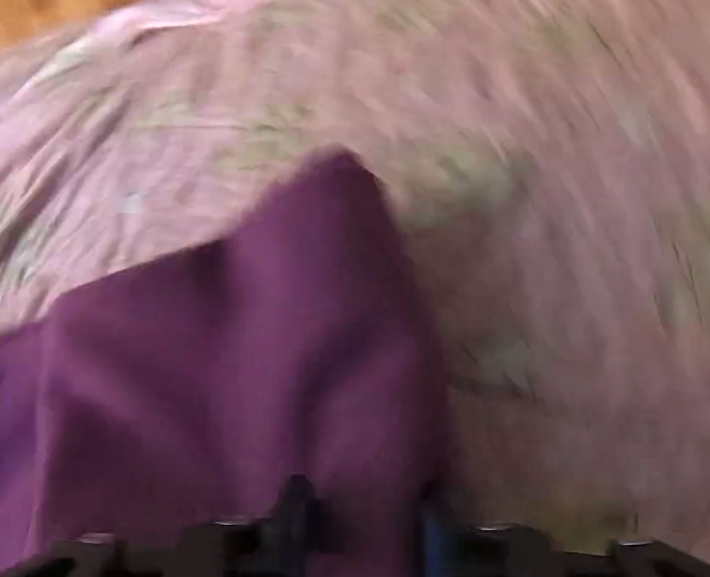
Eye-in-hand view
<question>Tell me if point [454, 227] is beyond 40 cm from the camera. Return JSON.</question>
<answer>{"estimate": false}</answer>
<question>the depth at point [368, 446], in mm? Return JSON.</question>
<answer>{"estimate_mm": 142}</answer>
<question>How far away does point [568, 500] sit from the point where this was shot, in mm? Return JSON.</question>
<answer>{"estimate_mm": 157}</answer>
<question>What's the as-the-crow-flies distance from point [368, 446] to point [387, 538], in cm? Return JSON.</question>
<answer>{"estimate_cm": 2.2}</answer>
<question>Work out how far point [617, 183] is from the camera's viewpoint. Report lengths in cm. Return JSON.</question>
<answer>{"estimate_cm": 22.7}</answer>
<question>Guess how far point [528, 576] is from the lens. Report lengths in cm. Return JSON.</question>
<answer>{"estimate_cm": 7.6}</answer>
